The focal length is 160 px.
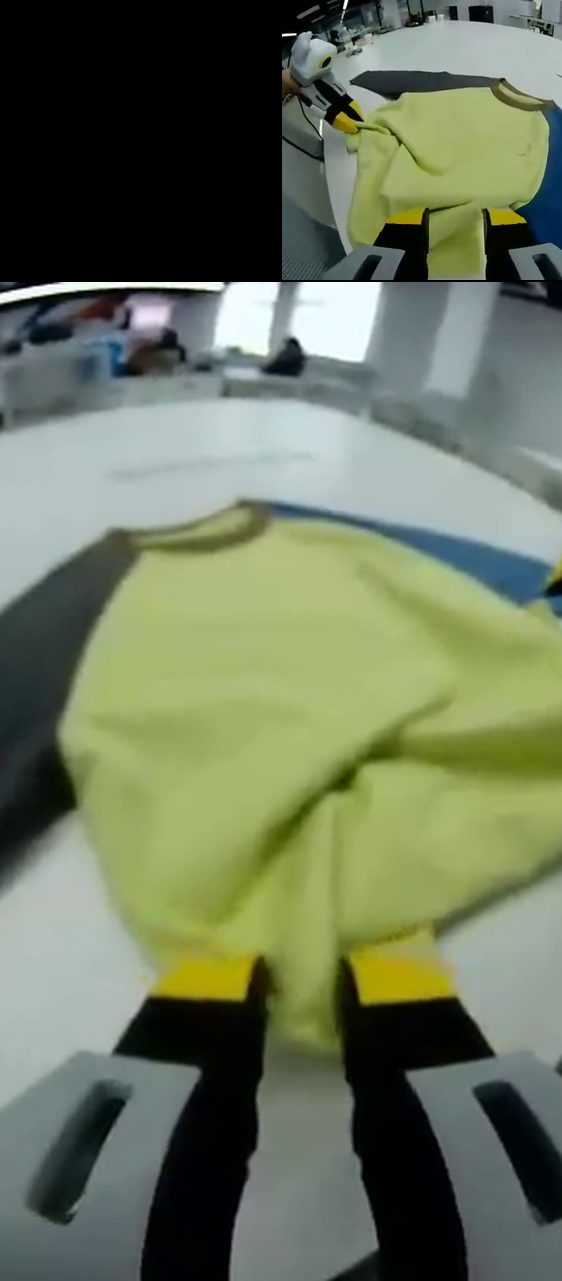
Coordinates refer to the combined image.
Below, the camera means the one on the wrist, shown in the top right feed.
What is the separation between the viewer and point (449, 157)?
206mm

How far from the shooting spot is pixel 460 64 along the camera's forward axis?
16.40 inches

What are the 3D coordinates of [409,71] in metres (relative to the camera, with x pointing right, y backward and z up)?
(-0.044, -0.454, 0.200)

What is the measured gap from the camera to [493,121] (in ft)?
0.76

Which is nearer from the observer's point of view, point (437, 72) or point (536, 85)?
point (536, 85)

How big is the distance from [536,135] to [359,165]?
25.3 centimetres

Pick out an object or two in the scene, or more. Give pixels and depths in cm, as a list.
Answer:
- dark grey sleeve (412,82): 39.3 cm

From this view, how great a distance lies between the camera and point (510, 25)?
1992mm

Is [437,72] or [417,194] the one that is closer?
[417,194]

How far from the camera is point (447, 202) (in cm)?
13.2

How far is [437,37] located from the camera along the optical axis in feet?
2.40

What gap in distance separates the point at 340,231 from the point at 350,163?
0.11 m

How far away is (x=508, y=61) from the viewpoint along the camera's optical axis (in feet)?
1.27

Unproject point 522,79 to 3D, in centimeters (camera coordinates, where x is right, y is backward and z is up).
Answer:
(22.8, -31.1, 14.5)

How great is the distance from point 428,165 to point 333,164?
178 mm

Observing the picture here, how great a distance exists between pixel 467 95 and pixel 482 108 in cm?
5.1

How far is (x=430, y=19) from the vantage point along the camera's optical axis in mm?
1267

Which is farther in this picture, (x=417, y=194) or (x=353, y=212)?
(x=353, y=212)
